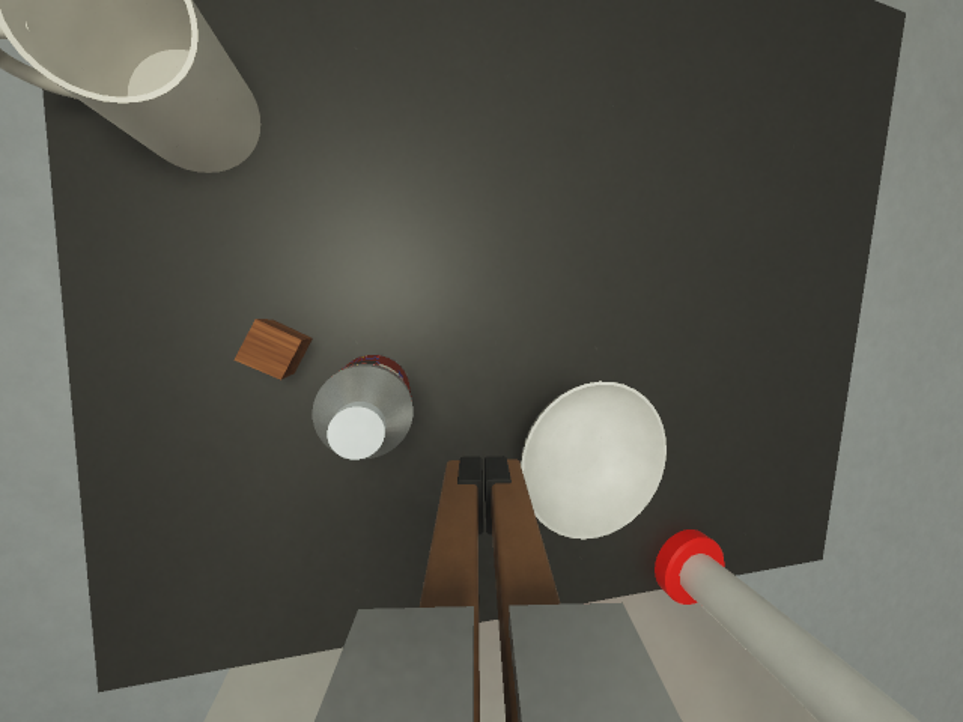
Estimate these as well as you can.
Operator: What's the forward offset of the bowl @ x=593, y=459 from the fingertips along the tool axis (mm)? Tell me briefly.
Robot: Estimated 214 millimetres.
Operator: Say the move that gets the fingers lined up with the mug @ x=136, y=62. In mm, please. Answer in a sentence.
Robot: You'd go 253 millimetres left and 257 millimetres up.
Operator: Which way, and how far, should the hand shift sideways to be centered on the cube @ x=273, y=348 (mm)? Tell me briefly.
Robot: Should be 163 millimetres left.
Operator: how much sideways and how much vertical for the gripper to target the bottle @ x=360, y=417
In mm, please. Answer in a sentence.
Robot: Go 67 millimetres left and 18 millimetres up.
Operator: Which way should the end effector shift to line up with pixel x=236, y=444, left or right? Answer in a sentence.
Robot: It's left for pixel x=236, y=444.
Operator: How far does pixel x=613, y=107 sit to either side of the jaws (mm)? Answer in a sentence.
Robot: My estimate is 139 millimetres right.
